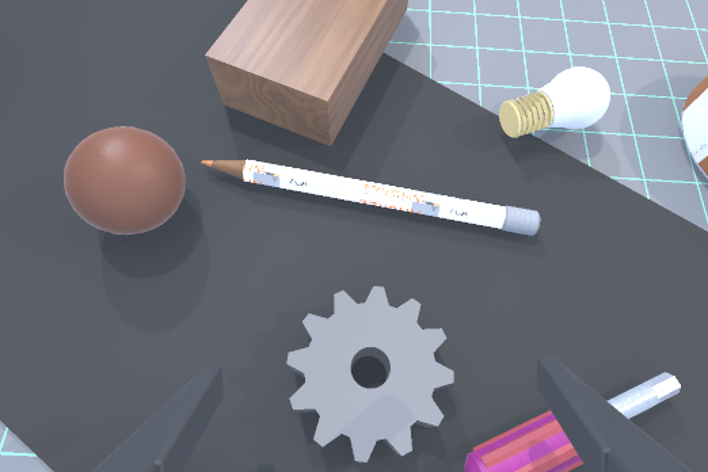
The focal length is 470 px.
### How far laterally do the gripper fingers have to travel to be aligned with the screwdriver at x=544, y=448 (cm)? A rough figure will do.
right 5

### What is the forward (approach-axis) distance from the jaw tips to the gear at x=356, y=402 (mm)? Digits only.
22

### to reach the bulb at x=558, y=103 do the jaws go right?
Yep.

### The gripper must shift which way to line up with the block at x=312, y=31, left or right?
left

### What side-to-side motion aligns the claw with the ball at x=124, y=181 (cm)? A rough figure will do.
left 9

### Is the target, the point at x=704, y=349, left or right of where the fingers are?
right

